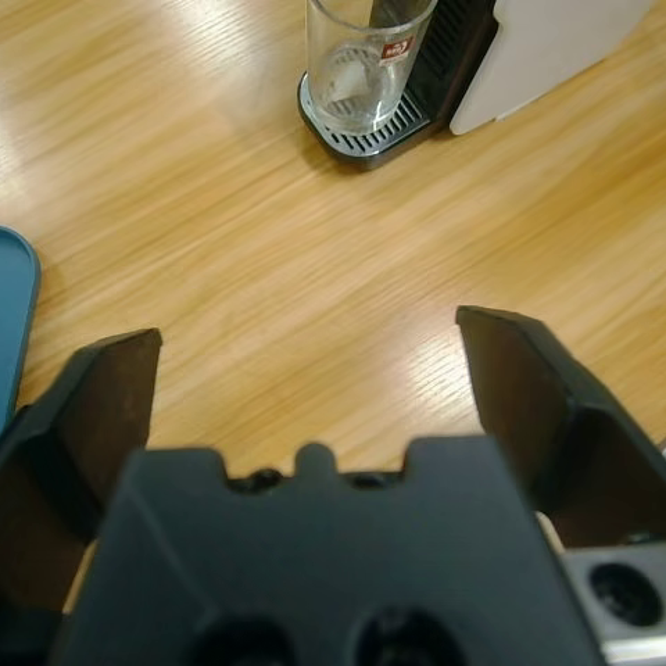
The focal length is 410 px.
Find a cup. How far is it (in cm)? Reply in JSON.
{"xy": [364, 42], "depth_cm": 21.4}
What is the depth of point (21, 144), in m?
0.306
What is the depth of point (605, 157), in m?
0.326
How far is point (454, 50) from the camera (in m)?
0.245
